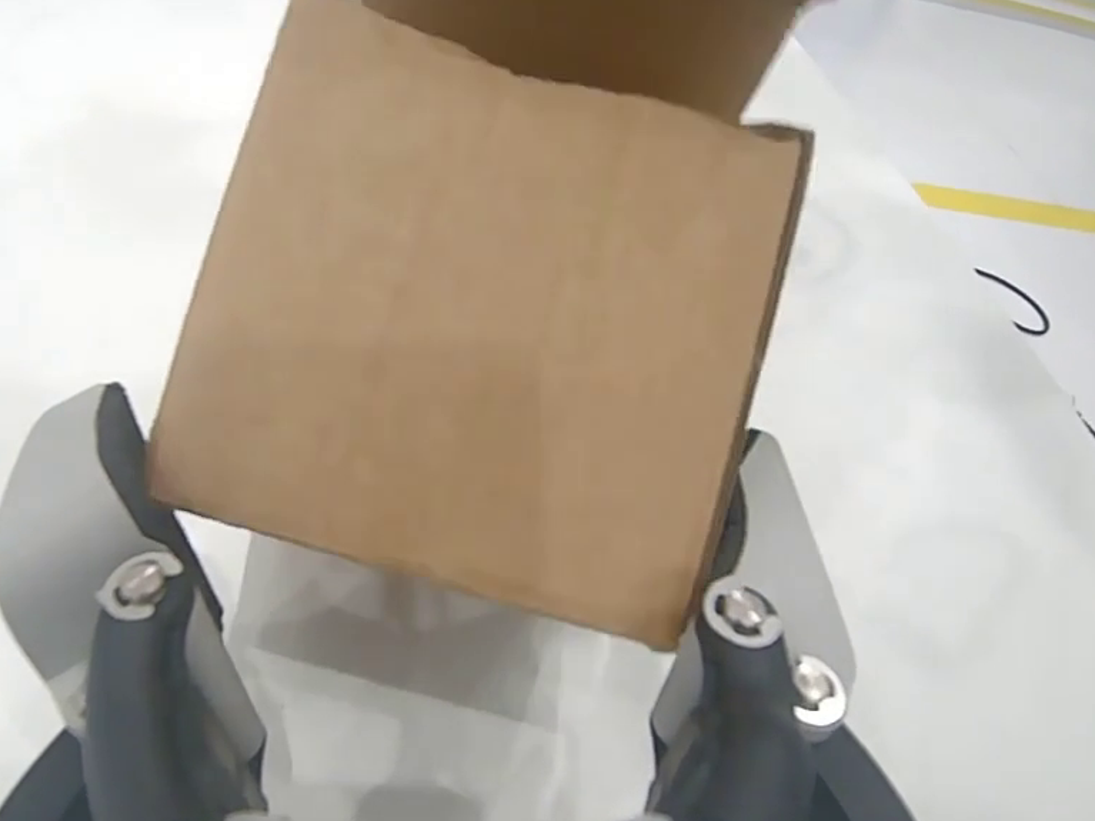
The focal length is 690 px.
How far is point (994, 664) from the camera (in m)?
0.177
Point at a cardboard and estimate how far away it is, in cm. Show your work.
Location: (476, 330)
Endpoints: (212, 237), (749, 400)
Apparent span = sqrt((749 - 212)^2 + (400 - 237)^2) = 561 px
Actual span ≈ 8.3 cm
Distance from the camera = focal length * actual span / apparent span = 690 * 8.3 / 561 = 10.2 cm
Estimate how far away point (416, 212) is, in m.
0.101
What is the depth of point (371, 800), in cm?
13.5
